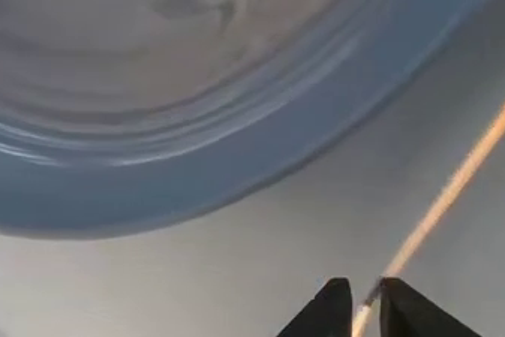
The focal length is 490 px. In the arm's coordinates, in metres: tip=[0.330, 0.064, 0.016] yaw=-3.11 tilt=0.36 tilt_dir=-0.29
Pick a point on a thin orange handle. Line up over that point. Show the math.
Thin orange handle: at (495, 129)
Going straight down, the gripper lands at: (376, 281)
Gap right in the image ~ 0.025 m
Gap up in the image ~ 0.037 m
Image right, in the arm's axes = (cos(yaw), sin(yaw)) = (cos(-3.11), sin(-3.11)) = (-1.000, -0.032)
Image up, in the arm's axes = (-sin(yaw), cos(yaw)) = (0.032, -1.000)
Move = gap right * image right + gap up * image up = 0.025 * (-1.000, -0.032) + 0.037 * (0.032, -1.000) = (-0.024, -0.038) m
Target = tip + move = (0.330, 0.064) + (-0.024, -0.038) = (0.306, 0.026) m
Distance to move = sqrt((-0.024)**2 + (-0.038)**2) = 0.045 m
Lined up to begin with (within 0.02 m)? 0.045 >= 0.02, so no
